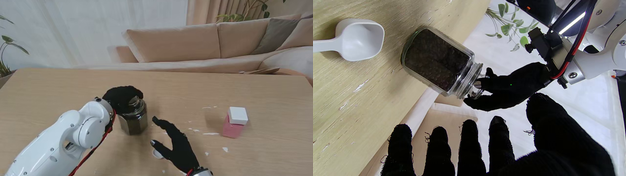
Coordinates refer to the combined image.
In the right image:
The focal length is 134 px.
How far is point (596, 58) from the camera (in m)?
0.19
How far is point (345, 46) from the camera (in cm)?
12.9
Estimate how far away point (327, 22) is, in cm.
11.7
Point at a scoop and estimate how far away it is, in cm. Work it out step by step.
Position in the image: (357, 40)
Edges: (346, 60), (350, 18)
Span in the image = √((350 − 346)² + (60 − 18)²) = 42 px
Real span ≈ 4.1 cm
Distance = focal length × real span ÷ span in the image = 134 × 4.1 ÷ 42 = 13.1 cm
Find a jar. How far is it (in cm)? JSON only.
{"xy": [434, 61], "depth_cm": 25.2}
